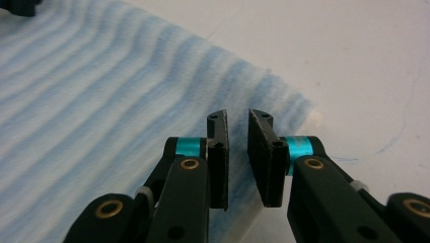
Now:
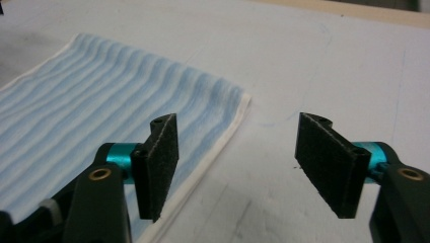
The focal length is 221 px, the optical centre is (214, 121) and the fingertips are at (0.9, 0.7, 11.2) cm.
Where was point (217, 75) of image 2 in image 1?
[261, 65]
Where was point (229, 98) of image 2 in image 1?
[281, 108]
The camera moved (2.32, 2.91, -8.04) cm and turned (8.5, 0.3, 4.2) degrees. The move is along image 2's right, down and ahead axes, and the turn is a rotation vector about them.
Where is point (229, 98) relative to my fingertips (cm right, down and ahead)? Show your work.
Match in image 1: (281, 108)
Lens distortion: small
With the camera's turn undone = (281, 108) rotated by (-8.5, -0.3, -4.2) degrees = (280, 136)
Shift in x = 280 - 229 = 51 px
Pixels from centre = 280 - 214 = 66 px
Depth = (focal length * move right - pixels from centre * move ahead) / shift = (221 * 2.32 - 66 * (-8.04)) / 51 = (512.72 - (-530.64)) / 51 = 1043.36 / 51 = 20.5 cm
Right of the camera = (x - centre x) * depth / focal length = (229 - 214) * 20.5 / 221 = 1.4 cm
Down from the camera = (y - centre y) * depth / focal length = (98 - 121) * 20.5 / 221 = -2.1 cm
Offset = (right, down, depth) - fingertips = (1.4, -2.1, 20.5) - (0.9, 0.7, 11.2) = (0.5, -2.8, 9.3) cm
Between the fingers? no
